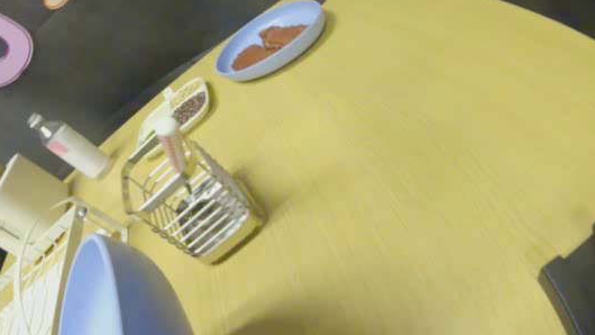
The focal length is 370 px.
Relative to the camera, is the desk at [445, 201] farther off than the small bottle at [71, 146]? No
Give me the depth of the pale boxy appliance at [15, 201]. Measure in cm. 51.0 cm
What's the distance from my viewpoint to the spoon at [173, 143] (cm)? 21.9 cm
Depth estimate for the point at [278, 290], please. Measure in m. 0.264 m
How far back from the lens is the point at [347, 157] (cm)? 33.3 cm
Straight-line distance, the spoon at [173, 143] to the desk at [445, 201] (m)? 0.191 m
